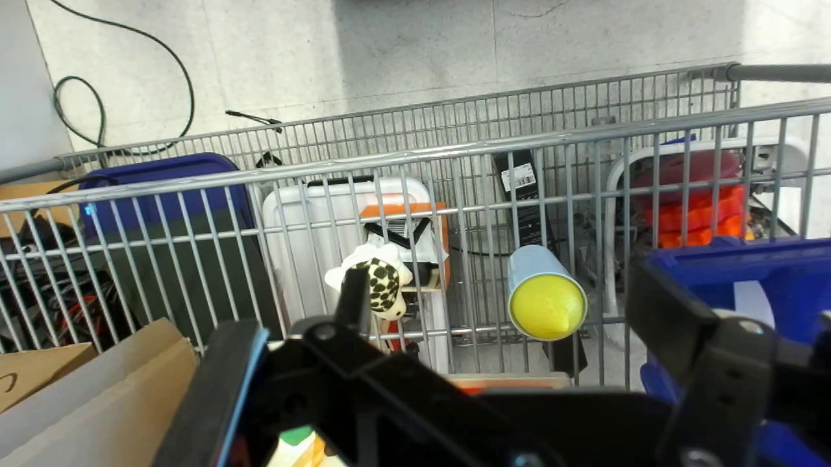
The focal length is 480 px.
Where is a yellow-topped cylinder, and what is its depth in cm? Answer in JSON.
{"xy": [549, 304], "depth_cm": 29.0}
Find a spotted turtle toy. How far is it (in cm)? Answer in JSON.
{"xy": [383, 286], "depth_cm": 34.2}
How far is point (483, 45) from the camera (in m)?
0.97
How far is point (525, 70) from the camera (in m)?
0.98
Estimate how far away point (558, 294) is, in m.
0.29
